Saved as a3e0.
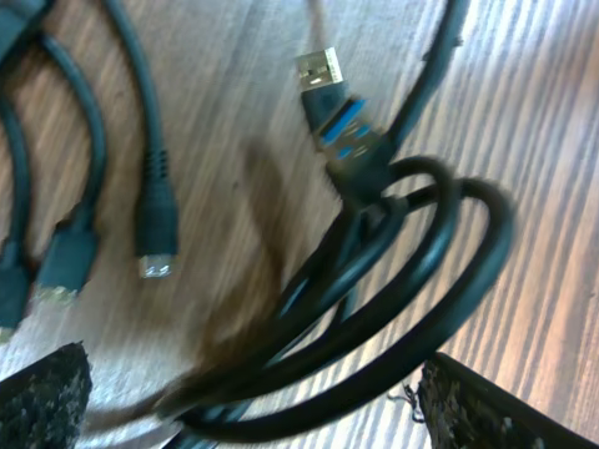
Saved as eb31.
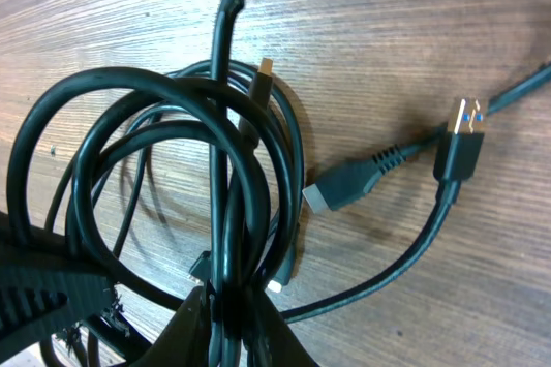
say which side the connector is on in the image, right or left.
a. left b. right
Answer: b
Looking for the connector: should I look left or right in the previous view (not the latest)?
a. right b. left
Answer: b
